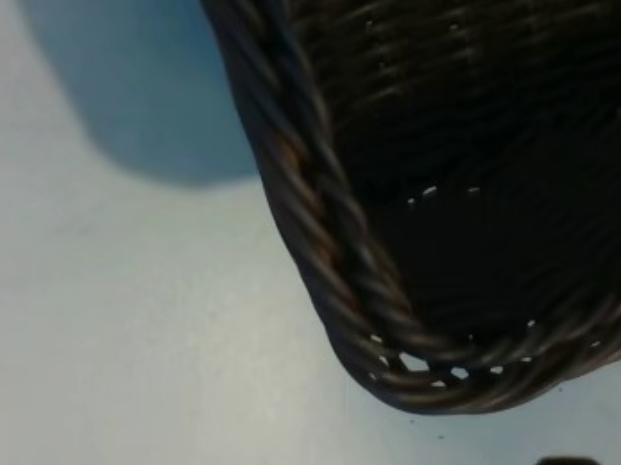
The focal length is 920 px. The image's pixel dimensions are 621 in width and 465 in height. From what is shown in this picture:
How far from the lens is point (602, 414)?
31.7cm

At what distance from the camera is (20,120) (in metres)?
0.243

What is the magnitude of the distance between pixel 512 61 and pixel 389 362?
0.385ft

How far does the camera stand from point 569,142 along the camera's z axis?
0.263 meters

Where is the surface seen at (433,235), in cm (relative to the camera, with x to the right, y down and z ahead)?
(3.2, 0.1, 23.8)

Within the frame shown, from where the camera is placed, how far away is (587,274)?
20.6 cm

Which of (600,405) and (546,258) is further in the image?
(600,405)

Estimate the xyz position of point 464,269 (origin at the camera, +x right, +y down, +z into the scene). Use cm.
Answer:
(3.6, 0.9, 21.7)

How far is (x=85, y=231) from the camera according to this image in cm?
25.5

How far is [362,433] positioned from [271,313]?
5.3 cm

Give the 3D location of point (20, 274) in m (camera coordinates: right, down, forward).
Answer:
(-0.077, 0.011, 0.253)

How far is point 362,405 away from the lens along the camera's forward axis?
11.72 inches

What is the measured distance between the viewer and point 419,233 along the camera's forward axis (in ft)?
0.790

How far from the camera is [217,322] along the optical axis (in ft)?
0.901

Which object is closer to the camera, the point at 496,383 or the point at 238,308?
the point at 496,383

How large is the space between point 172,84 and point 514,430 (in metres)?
0.164

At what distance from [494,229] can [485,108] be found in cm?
4.7

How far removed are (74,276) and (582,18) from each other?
16.2 cm

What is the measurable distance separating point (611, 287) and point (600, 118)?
0.275 feet

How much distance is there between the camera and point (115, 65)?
247 mm

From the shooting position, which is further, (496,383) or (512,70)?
(512,70)
